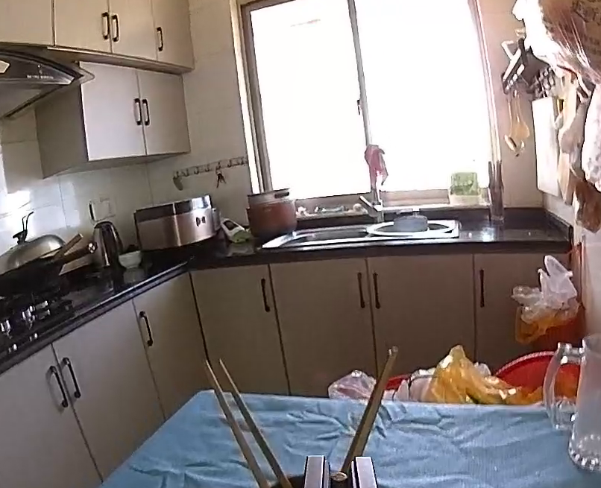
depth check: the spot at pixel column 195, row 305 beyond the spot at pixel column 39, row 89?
Yes.

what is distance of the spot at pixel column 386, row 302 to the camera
Around 158 cm.

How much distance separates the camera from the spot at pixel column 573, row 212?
Around 131 cm.

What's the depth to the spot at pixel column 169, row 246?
Around 182 cm.

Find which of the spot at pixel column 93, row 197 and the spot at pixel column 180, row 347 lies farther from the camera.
The spot at pixel column 93, row 197.

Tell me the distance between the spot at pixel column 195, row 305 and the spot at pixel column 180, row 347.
Around 21 cm.

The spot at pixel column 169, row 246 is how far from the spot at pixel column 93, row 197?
Around 59 cm.

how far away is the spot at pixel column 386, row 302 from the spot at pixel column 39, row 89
Around 145 cm.

